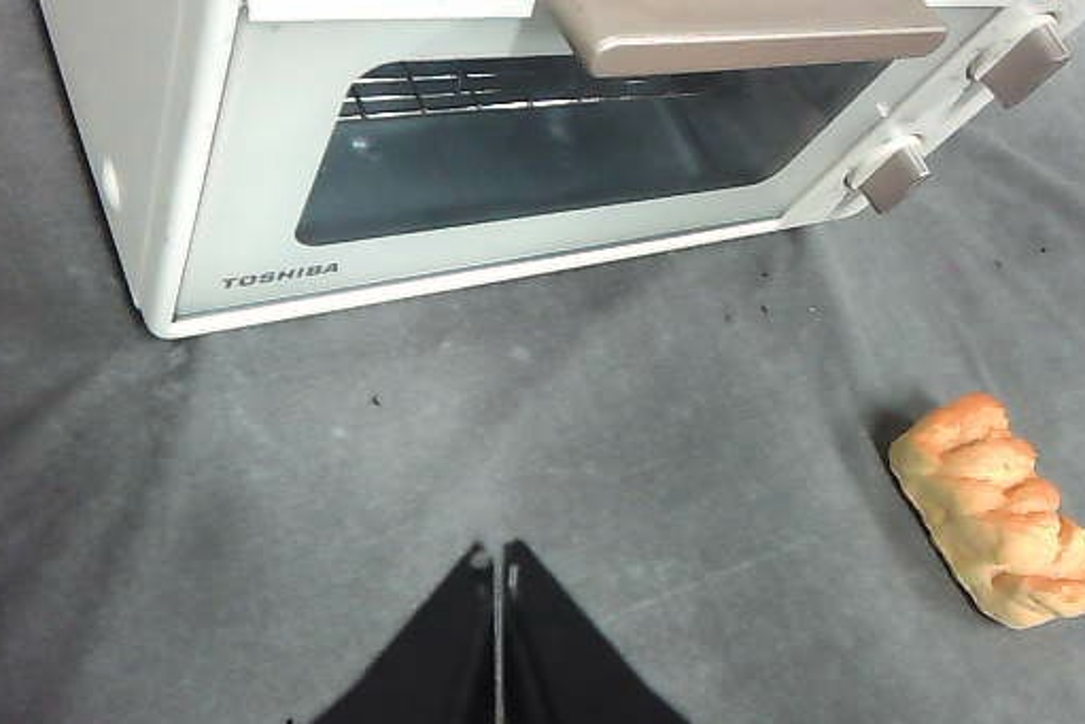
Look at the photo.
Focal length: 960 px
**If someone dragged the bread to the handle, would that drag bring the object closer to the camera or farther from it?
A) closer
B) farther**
A

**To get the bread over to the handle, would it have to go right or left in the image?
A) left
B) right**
A

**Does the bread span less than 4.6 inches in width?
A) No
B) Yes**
B

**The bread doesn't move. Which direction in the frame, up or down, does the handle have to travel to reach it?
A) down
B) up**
A

